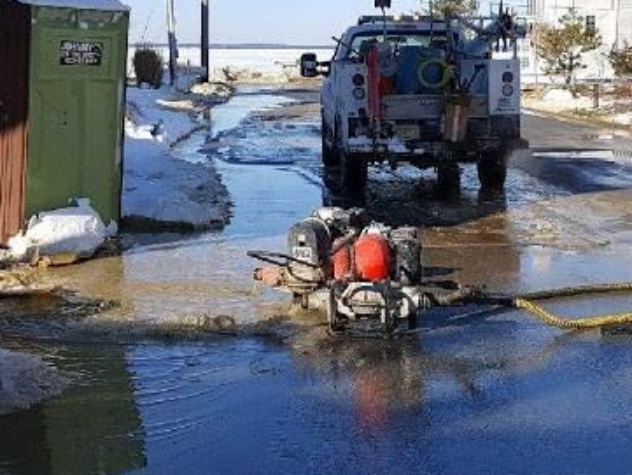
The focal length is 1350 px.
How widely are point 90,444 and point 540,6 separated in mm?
66753

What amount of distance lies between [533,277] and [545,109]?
3253 centimetres

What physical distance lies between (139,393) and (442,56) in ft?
31.7

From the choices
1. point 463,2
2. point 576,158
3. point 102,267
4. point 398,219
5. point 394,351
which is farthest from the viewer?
point 463,2

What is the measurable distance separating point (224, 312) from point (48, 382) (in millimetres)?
2093

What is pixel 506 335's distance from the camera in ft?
29.7

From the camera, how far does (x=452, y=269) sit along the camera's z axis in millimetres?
11758

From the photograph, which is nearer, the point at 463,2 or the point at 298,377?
the point at 298,377

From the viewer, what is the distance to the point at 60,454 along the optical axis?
21.7 feet

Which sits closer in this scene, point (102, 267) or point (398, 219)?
point (102, 267)

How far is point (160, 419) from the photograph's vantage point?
7247 mm

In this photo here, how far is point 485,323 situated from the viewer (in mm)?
9462

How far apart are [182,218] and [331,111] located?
367 cm

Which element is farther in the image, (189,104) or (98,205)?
(189,104)

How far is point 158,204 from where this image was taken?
14.2m

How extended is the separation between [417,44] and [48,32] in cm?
629

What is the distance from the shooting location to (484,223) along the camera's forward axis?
48.3 feet

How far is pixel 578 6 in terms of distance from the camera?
64148 millimetres

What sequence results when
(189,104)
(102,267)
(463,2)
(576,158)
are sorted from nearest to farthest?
(102,267), (576,158), (189,104), (463,2)

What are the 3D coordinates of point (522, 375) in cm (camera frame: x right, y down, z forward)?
(124, 83, 800)

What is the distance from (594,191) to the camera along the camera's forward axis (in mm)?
17787

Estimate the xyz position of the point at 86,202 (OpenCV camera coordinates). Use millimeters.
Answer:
(-2029, -312, 12326)

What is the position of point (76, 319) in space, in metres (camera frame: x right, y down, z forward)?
(-1.67, 0.58, 9.67)
